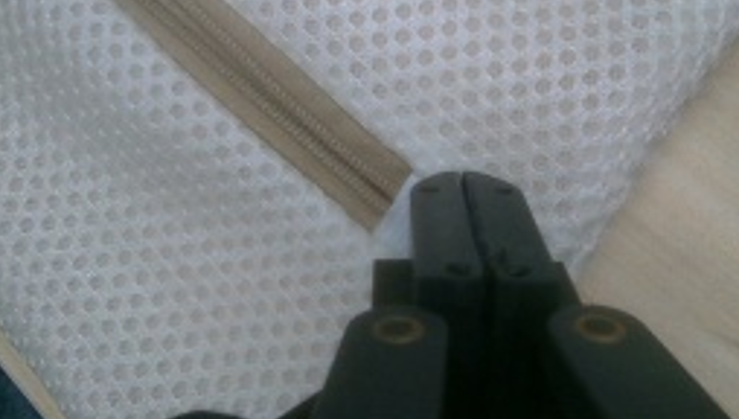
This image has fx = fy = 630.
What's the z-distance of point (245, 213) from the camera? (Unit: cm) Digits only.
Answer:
9.8
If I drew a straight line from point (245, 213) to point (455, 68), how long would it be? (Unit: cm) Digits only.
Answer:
3.9
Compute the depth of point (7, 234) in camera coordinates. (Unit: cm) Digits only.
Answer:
10.5
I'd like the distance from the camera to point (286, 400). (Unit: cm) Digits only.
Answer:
9.2
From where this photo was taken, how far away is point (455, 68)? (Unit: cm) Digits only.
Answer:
9.6
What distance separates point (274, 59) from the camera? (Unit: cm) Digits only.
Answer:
10.1
